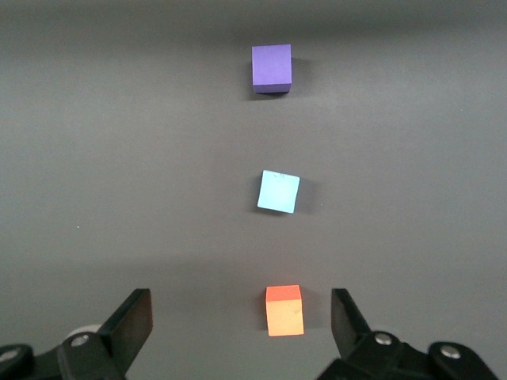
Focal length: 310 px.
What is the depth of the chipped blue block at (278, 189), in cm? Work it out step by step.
Actual span ~ 6.3 cm
Edges: (275, 210), (281, 173)
Span in pixels = sqrt((281 - 275)**2 + (210 - 173)**2) = 37 px
Distance from the camera = focal length * actual span / span in pixels = 310 * 6.3 / 37 = 52.8 cm
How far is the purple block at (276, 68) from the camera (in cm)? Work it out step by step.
Actual span ~ 5.9 cm
Edges: (253, 69), (291, 68)
Span in pixels = sqrt((291 - 253)**2 + (69 - 68)**2) = 38 px
Distance from the camera = focal length * actual span / span in pixels = 310 * 5.9 / 38 = 48.1 cm
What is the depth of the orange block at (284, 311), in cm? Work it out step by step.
Actual span ~ 8.4 cm
Edges: (282, 285), (286, 335)
Span in pixels = sqrt((286 - 282)**2 + (335 - 285)**2) = 50 px
Distance from the camera = focal length * actual span / span in pixels = 310 * 8.4 / 50 = 52.1 cm
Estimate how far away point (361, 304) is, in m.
0.568
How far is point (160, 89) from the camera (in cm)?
55.2
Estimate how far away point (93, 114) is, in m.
0.564
